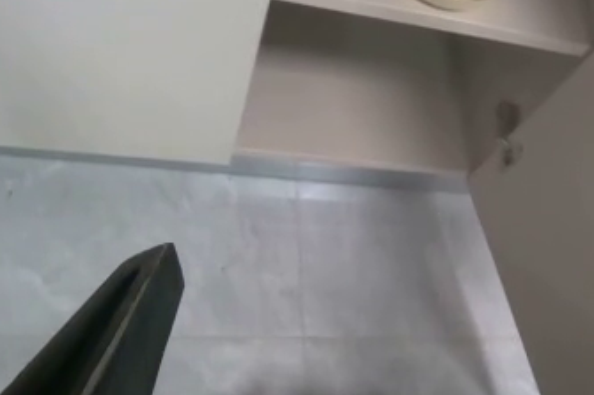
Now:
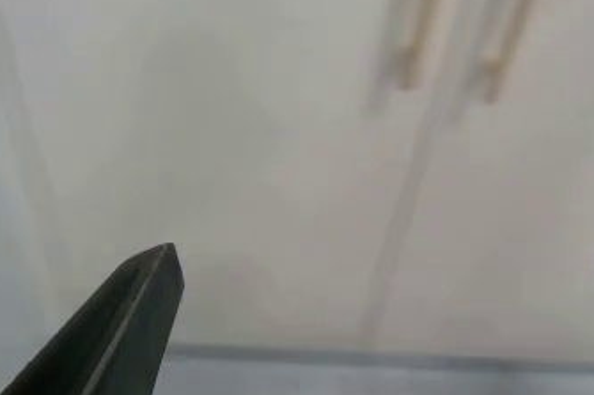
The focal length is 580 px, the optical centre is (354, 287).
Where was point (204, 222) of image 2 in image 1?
[0, 7]
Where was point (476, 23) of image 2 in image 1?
out of view
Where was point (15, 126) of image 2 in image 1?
out of view
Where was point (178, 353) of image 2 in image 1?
[15, 150]
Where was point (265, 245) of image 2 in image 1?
[88, 42]
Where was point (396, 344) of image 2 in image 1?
[263, 158]
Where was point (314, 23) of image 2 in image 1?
out of view
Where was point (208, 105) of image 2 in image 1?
out of view
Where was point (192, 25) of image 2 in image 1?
out of view
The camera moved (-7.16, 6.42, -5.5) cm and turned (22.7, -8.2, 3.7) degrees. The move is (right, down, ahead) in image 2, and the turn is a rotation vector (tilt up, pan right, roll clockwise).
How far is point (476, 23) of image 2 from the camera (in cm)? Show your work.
Match in image 1: out of view, so can't triangulate
Estimated depth: about 49.9 cm
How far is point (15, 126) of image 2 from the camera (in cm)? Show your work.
Match in image 1: out of view, so can't triangulate
Estimated depth: about 53.6 cm
